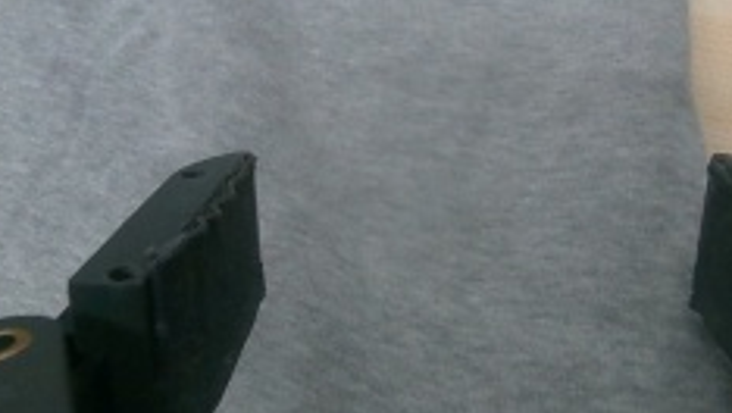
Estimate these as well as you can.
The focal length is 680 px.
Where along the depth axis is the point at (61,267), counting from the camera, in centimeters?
about 14.4 cm
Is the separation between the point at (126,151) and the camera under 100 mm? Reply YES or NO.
NO
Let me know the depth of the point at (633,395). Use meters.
about 0.096 m
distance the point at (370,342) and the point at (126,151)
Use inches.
about 2.9 in
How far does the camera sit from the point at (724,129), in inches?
about 5.2 in
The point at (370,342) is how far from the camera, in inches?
about 4.9 in
